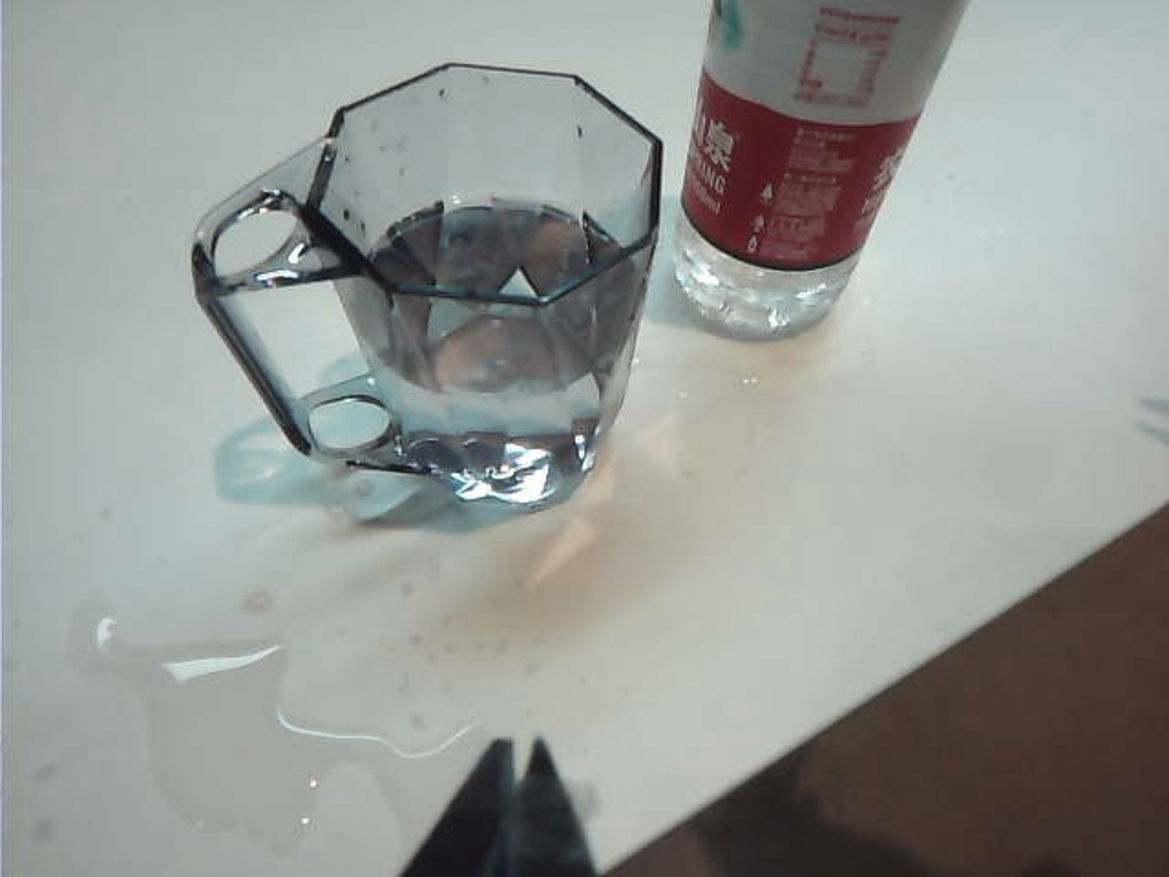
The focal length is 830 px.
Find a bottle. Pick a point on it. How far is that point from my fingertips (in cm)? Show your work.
Where the fingertips would meet: pixel (518, 773), depth ~ 9.5 cm
Bottle: pixel (813, 86), depth ~ 21.8 cm
Forward = object depth - fingertip depth = 21.8 - 9.5 = 12.3 cm
Right of the fingertips ~ 6.5 cm
Down from the fingertips ~ -13.0 cm
Straight-line distance = sqrt(forward**2 + right**2 + down**2) = sqrt(12.3**2 + 6.5**2 + (-13.0)**2) = 19.0 cm
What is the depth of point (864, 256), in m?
0.324
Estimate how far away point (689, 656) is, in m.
0.233
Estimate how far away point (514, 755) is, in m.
0.216
